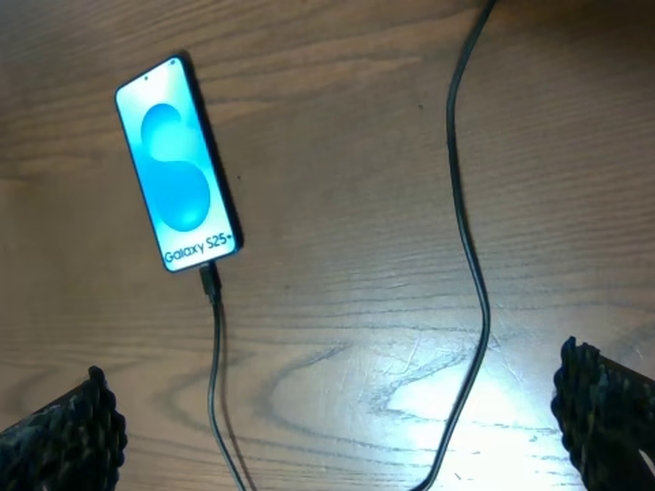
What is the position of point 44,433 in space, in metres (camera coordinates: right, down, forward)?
(-0.048, 0.032, 0.074)

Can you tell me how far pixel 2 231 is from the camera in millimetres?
431

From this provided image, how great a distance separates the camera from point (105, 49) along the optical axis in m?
0.36

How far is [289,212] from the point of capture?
32.0 centimetres

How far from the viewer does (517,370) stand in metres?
0.28

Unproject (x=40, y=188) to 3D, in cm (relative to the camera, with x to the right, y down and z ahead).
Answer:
(-26.8, -5.3, 40.6)

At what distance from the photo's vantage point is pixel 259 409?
0.35 meters

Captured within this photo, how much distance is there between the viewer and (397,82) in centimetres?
28.4

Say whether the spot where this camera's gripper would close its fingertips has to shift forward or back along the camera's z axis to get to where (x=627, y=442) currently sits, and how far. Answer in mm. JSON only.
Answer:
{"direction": "back", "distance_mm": 25}

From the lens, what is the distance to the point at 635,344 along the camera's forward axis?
0.832 ft

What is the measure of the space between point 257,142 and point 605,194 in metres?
0.23

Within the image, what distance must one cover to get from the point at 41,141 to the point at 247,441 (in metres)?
0.32

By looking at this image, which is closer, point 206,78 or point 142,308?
point 206,78

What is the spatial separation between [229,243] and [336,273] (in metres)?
0.08

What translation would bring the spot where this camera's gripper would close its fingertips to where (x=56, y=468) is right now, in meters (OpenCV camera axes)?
(-0.047, 0.006, -0.017)

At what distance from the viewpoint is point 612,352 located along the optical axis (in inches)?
10.17

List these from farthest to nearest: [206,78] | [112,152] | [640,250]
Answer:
[112,152] → [206,78] → [640,250]

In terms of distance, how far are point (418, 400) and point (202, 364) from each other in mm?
175

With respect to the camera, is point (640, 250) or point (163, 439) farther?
point (163, 439)

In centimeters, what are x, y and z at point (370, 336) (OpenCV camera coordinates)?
(3.0, 6.3, 30.9)

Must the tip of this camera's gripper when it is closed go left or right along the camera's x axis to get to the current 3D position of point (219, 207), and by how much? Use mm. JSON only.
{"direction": "left", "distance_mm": 80}

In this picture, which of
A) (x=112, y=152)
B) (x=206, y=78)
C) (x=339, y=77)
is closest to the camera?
(x=339, y=77)

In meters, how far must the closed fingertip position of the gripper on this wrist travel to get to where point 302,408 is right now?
0.26

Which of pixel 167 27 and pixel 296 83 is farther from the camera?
pixel 167 27

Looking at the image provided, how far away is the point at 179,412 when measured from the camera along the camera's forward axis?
1.238 ft

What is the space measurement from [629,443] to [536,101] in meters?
0.23

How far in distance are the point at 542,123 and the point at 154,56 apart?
11.30 inches
